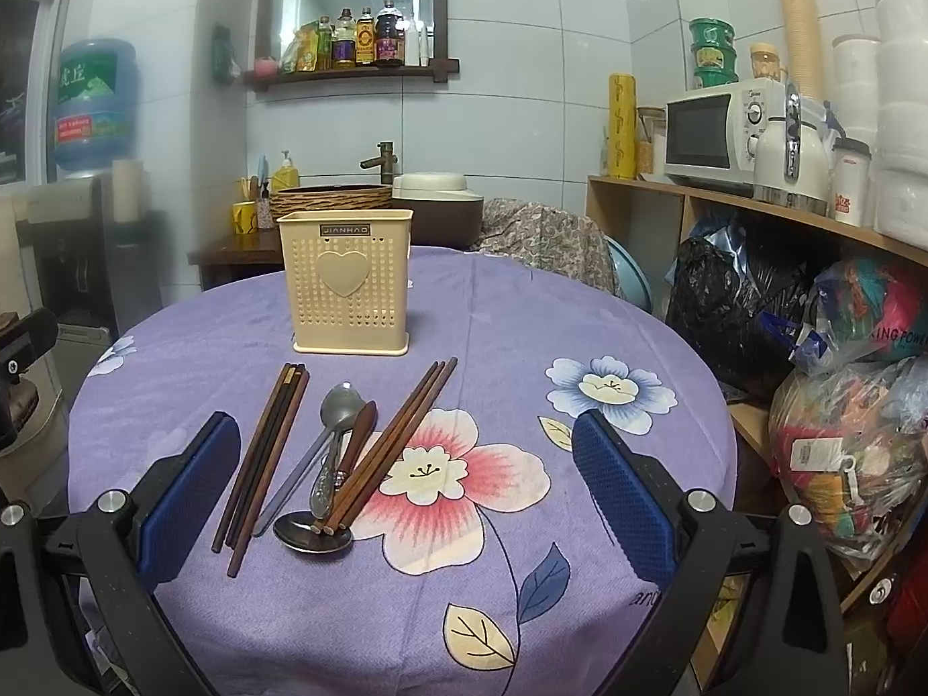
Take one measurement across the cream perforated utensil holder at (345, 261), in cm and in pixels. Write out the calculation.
Actual span ~ 13.1 cm
Edges: (286, 279), (406, 282)
Span in the image = sqrt((406 - 286)**2 + (282 - 279)**2) = 120 px
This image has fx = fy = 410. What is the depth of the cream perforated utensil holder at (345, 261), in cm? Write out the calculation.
Depth = focal length * actual span / span in the image = 410 * 13.1 / 120 = 44.8 cm
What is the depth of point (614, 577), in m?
0.175
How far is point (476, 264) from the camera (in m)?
0.794
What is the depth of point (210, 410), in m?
0.344
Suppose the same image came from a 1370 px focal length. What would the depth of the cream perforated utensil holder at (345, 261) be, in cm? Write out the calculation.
Depth = focal length * actual span / span in the image = 1370 * 13.1 / 120 = 149.6 cm
